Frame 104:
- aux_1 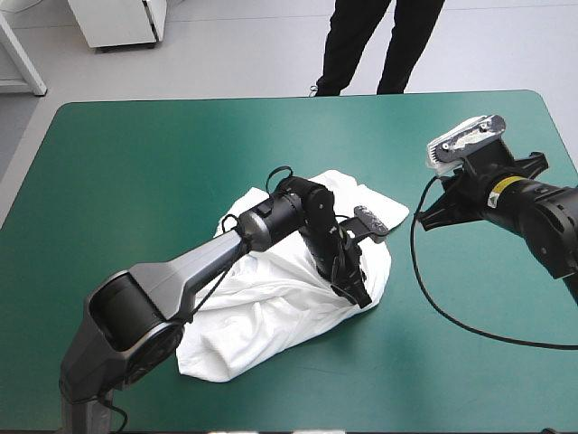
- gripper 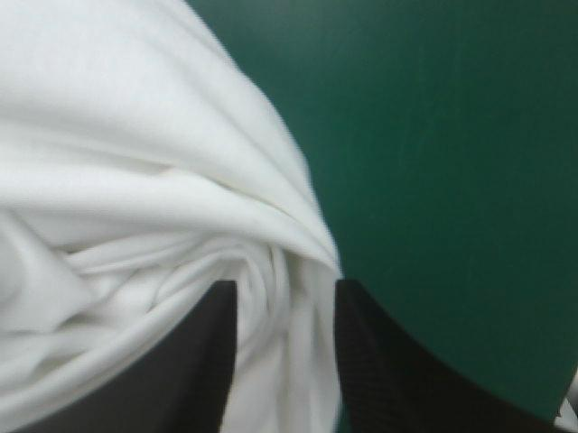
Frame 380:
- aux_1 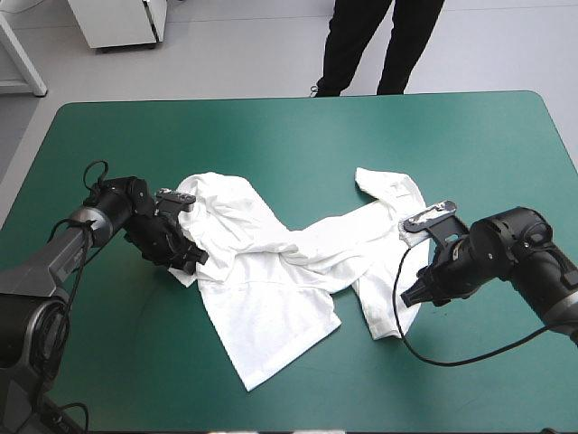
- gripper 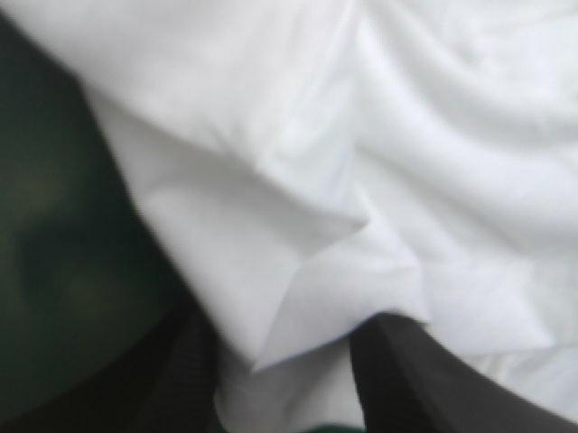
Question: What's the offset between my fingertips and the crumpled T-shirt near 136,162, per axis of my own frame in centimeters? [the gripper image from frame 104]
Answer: Move the gripper 4.3 cm to the left, 3.6 cm up and 1.8 cm forward.

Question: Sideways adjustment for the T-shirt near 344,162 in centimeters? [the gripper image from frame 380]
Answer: My estimate is 1.3 cm to the right.

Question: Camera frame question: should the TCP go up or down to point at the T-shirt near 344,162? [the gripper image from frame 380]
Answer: Shift up, then it points at the T-shirt near 344,162.

